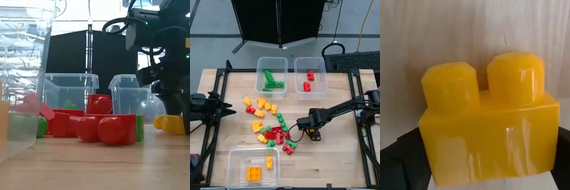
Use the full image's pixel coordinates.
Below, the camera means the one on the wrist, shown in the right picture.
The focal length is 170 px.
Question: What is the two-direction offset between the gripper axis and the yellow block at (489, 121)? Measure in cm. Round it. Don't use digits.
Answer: Zero centimetres to the left and two centimetres up

